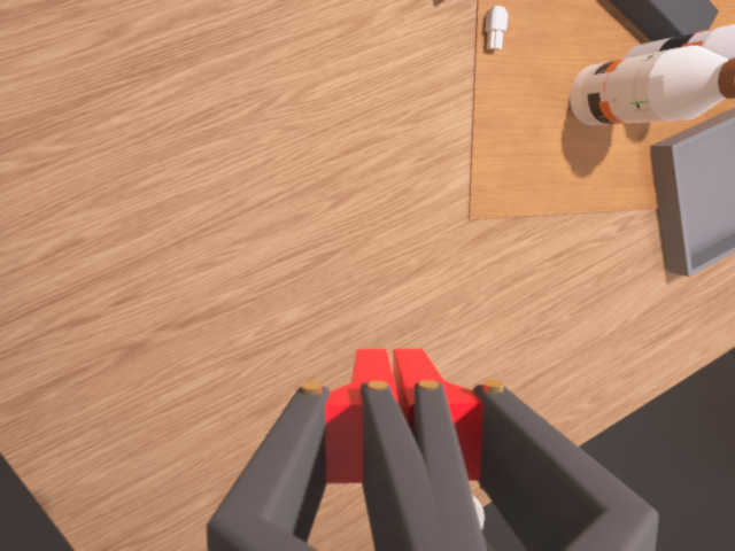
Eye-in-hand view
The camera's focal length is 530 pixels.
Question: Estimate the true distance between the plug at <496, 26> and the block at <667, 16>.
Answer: Around 0.176 m.

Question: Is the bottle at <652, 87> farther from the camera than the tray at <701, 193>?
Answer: No.

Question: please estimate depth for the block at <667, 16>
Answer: Roughly 0.507 m.

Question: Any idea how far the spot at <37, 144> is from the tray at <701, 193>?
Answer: Looks like 0.674 m.

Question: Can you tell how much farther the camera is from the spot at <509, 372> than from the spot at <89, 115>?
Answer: 0.192 m farther.

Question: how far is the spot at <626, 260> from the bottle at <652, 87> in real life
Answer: Straight line: 0.226 m.

